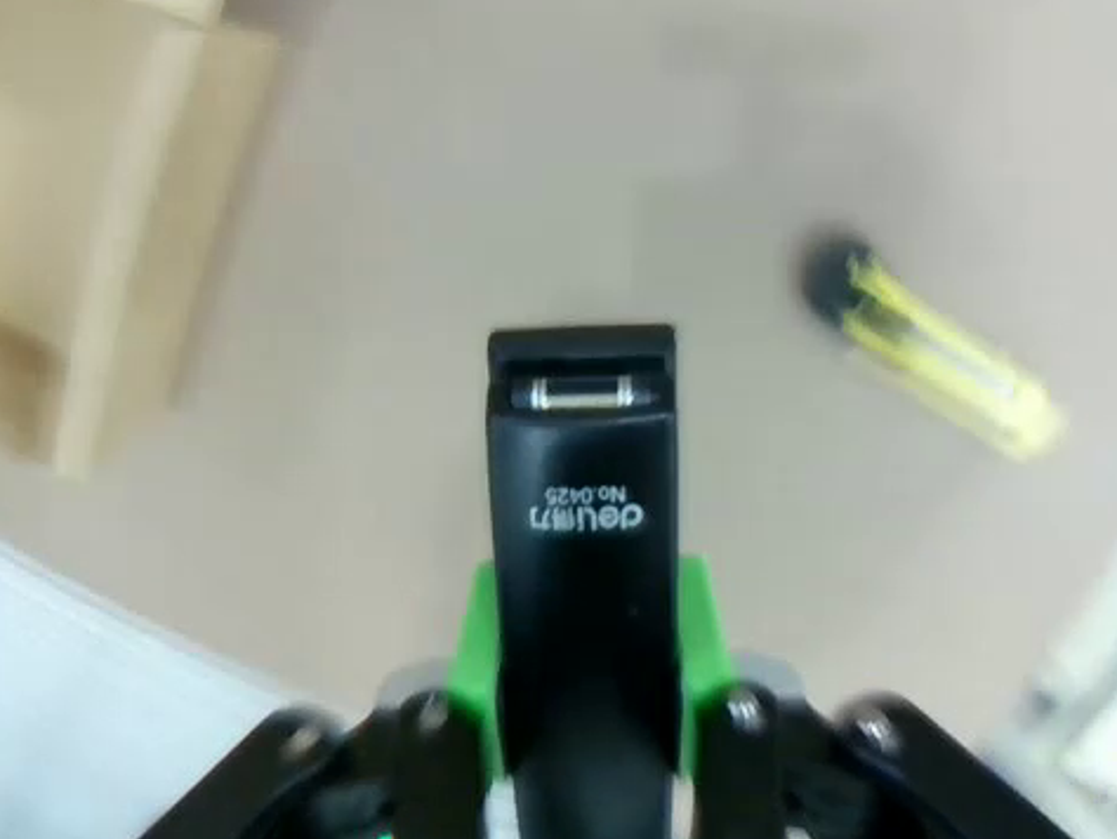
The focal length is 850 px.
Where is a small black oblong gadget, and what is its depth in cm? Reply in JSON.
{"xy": [583, 543], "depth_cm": 11.7}
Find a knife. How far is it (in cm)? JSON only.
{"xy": [934, 345], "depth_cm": 36.4}
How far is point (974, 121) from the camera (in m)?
0.34
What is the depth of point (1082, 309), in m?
0.37
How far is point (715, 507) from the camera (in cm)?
39.7
